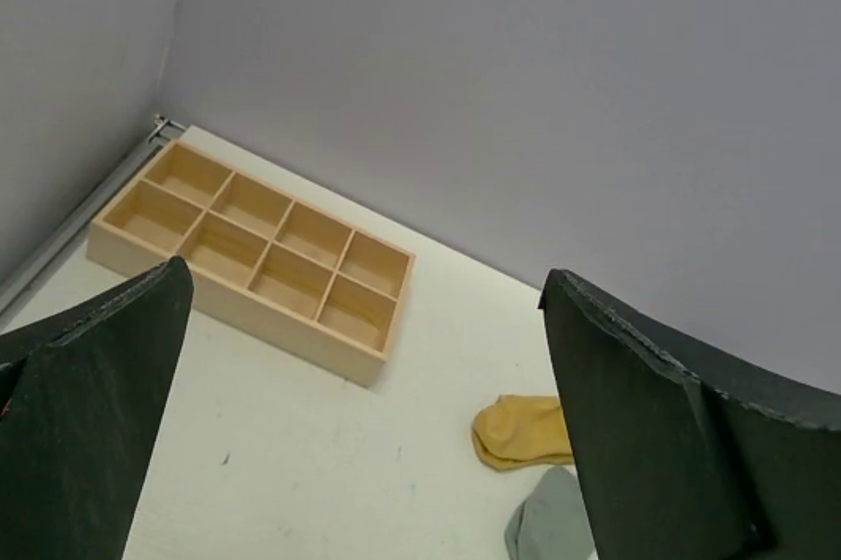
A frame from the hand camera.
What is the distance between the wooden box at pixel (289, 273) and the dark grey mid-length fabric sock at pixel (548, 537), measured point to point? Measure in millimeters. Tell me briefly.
About 363 mm apart.
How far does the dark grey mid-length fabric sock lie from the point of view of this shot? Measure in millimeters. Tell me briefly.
Looks like 583 mm.
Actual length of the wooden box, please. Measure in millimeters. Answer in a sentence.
I make the wooden box about 308 mm.
